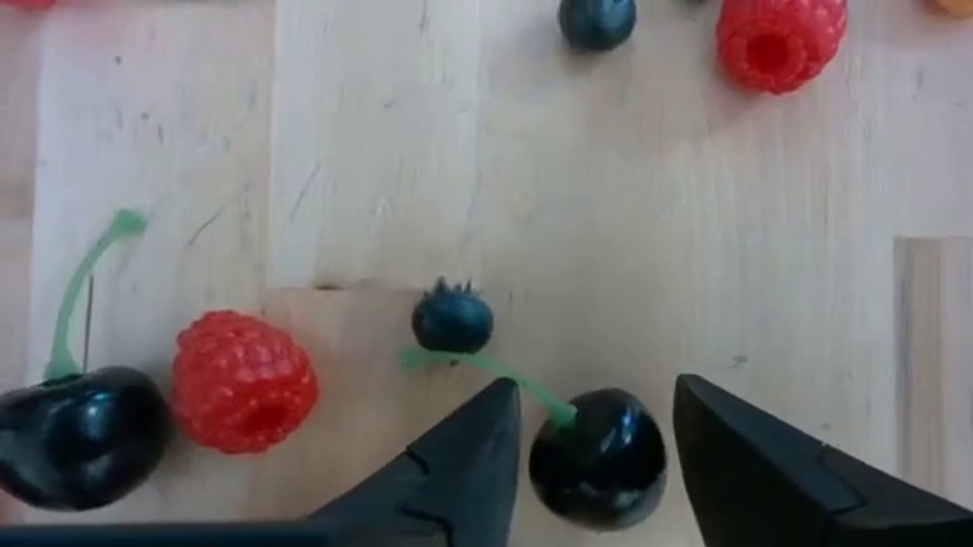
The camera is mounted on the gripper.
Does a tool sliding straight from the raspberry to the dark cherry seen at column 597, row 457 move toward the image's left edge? no
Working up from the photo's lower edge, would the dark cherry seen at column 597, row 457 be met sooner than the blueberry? yes
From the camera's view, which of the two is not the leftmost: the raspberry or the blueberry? the blueberry
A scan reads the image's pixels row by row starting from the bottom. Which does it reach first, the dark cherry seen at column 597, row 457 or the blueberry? the dark cherry
